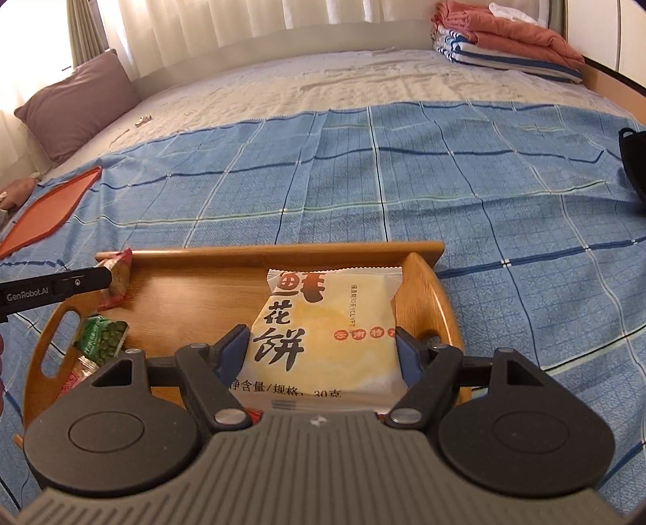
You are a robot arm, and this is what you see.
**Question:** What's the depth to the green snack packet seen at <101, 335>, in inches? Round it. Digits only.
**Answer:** 8

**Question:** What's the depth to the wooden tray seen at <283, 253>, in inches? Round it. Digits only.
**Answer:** 10

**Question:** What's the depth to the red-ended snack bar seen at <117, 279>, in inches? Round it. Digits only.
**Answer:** 10

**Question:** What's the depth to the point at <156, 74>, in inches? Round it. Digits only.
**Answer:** 46

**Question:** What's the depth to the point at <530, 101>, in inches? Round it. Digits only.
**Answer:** 20

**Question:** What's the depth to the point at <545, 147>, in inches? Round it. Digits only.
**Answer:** 14

